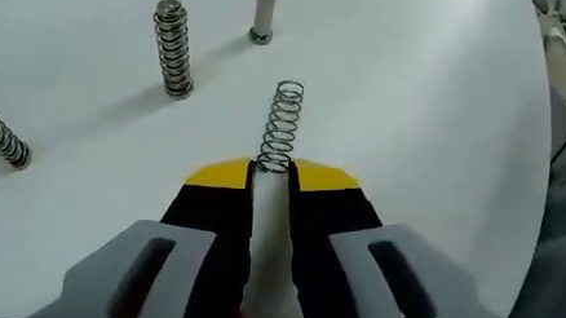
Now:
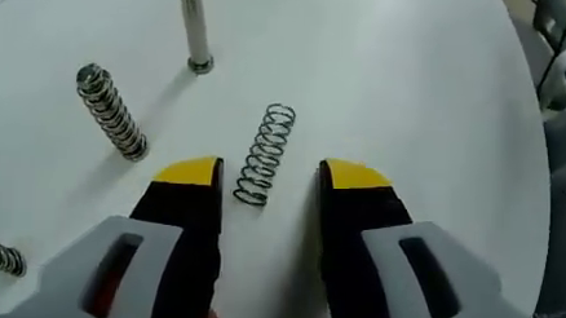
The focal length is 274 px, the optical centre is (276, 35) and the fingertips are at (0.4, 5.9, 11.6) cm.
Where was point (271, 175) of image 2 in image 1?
[288, 148]
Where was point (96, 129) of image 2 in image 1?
[153, 57]
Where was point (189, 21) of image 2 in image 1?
out of view
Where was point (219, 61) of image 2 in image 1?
[277, 38]
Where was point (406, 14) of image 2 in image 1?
[454, 49]
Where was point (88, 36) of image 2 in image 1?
out of view
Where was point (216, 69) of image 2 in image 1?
[273, 43]
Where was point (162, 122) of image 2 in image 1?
[212, 73]
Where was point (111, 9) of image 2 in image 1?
out of view
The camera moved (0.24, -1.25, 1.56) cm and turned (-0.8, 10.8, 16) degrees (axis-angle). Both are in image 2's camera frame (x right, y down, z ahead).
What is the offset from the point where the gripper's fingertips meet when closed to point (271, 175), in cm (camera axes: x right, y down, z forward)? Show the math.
Same point in image 1: (288, 148)
Lens distortion: too large to triangulate
Depth by eye ~ 11.8 cm
Right of the camera ~ -0.2 cm
Down from the camera ~ 6.7 cm
Offset = (right, down, depth) - fingertips = (-0.2, 6.7, 11.8) - (0.4, 5.9, 11.6) = (-0.6, 0.8, 0.2) cm
If I closed now, would that point be between the fingertips? yes
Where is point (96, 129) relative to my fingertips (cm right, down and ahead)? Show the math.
Same point in image 1: (153, 57)
Lens distortion: too large to triangulate
Depth by eye ~ 12.3 cm
Right of the camera ~ -10.1 cm
Down from the camera ~ 5.3 cm
Offset = (right, down, depth) - fingertips = (-10.1, 5.3, 12.3) - (0.4, 5.9, 11.6) = (-10.5, -0.6, 0.7) cm
If I closed now, would that point be between the fingertips? no
